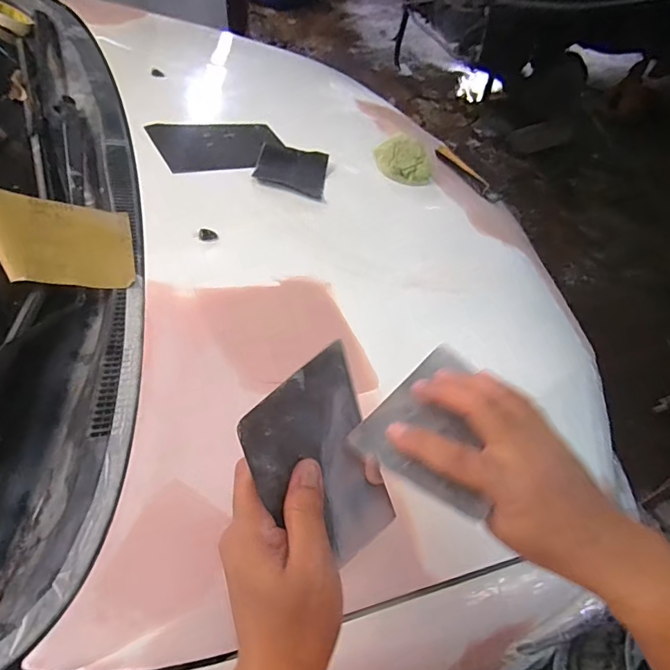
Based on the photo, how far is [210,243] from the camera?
0.636 m

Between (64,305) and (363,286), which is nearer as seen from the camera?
(64,305)

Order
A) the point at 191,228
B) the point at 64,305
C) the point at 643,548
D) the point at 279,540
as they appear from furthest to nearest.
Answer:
the point at 191,228, the point at 64,305, the point at 643,548, the point at 279,540

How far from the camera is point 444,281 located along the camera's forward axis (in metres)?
0.753

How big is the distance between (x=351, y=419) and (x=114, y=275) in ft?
1.315

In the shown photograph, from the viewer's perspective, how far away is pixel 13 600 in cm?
32.9

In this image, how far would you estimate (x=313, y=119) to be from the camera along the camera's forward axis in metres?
1.113

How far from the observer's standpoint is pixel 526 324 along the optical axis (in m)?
0.790

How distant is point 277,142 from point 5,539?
2.424ft

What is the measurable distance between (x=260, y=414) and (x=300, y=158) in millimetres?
685

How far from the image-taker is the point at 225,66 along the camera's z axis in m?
1.243

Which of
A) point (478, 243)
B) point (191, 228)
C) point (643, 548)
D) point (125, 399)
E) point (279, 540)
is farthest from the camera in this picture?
point (478, 243)

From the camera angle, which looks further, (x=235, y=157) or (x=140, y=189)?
(x=235, y=157)

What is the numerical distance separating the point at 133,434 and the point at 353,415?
0.796 feet

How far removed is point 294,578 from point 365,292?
0.472m

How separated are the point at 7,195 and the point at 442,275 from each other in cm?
60.7

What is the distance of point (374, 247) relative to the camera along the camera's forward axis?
2.387 ft

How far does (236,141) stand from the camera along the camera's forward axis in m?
0.814

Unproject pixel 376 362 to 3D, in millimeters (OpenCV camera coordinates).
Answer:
(53, 36, 593)

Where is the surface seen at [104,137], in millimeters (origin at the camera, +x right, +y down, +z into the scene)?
(-378, -322, 771)

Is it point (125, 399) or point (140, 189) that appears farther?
point (140, 189)

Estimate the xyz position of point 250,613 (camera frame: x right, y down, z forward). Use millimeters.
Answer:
(-45, 149, 237)

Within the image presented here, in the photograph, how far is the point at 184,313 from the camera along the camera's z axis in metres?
0.542
